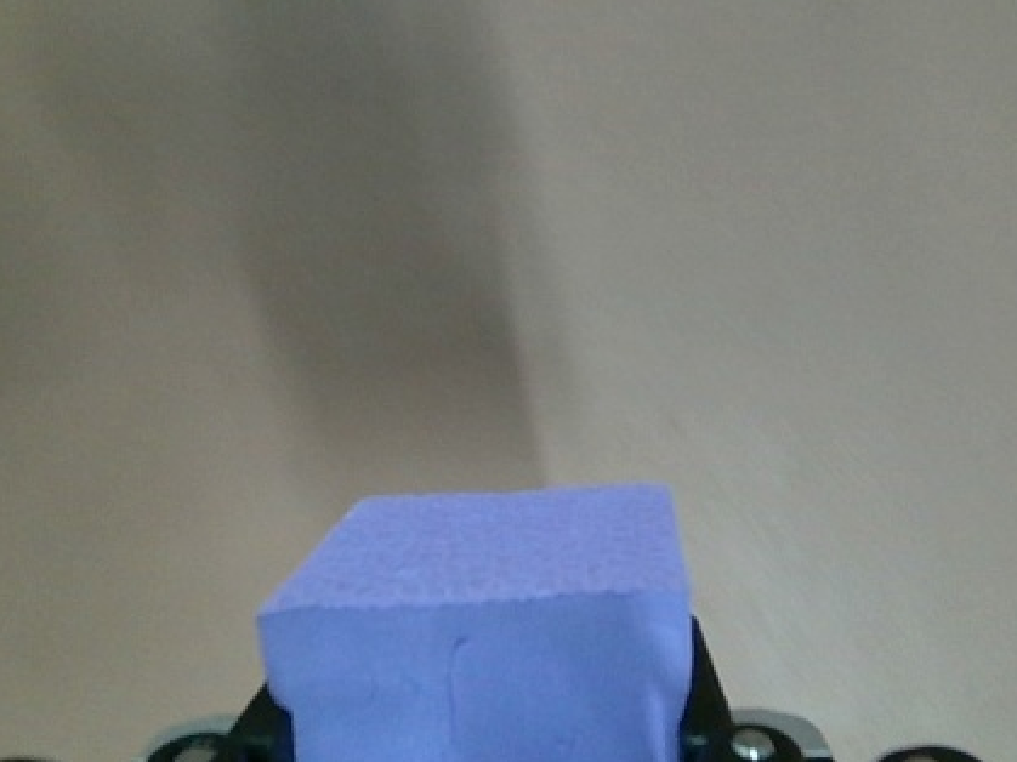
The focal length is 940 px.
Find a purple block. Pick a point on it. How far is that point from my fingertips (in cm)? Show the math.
Where the fingertips would meet: pixel (501, 654), depth ≈ 16.4 cm
Purple block: pixel (479, 654), depth ≈ 12.2 cm
Forward = object depth − fingertip depth = 12.2 − 16.4 = -4.2 cm
Right of the fingertips ≈ 0.0 cm
Down from the fingertips ≈ -1.5 cm
Straight-line distance = √(forward² + right² + down²) = √((-4.2)² + 0.0² + (-1.5)²) = 4.5 cm
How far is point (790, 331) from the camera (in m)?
0.300
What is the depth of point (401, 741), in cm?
12.3
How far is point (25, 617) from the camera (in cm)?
29.5
